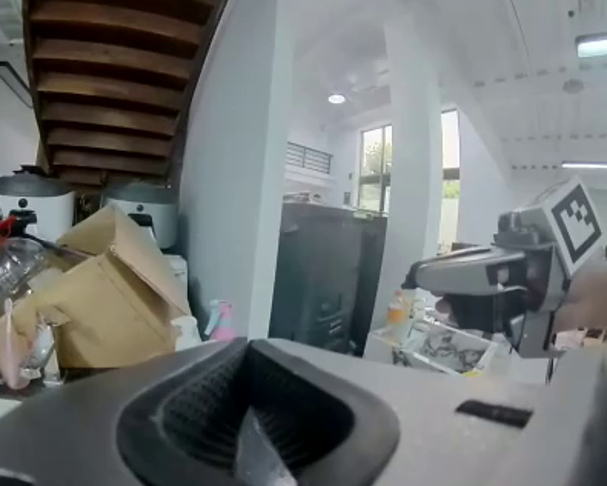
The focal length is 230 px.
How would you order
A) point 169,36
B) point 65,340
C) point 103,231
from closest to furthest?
point 65,340, point 103,231, point 169,36

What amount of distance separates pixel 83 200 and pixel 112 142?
2.214 ft

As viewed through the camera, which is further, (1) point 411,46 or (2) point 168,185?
(2) point 168,185

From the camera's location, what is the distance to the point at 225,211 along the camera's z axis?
1.127 metres

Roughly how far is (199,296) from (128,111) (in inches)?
66.88

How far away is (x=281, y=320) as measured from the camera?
108.9cm

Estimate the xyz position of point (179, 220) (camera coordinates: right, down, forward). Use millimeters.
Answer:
(-1366, -242, 2295)

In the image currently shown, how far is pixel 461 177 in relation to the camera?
204.03 inches

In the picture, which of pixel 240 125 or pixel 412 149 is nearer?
pixel 240 125

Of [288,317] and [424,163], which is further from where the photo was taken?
[424,163]

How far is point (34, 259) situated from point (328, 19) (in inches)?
85.90

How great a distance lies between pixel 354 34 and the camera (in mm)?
1463

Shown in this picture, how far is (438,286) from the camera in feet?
0.713

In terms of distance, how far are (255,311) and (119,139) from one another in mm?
2084

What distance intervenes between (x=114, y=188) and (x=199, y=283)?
2.864 feet

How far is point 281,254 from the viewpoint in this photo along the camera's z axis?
1.094 m

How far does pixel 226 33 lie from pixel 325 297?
202.6 centimetres

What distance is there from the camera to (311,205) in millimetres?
1081

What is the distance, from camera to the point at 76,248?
1.883ft

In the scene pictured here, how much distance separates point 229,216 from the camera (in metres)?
1.070

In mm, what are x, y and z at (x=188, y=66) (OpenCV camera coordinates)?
(-798, -1331, 1303)

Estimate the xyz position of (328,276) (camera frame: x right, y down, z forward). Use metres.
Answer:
(0.125, 0.165, 1.177)

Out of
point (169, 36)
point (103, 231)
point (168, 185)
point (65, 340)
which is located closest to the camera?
point (65, 340)
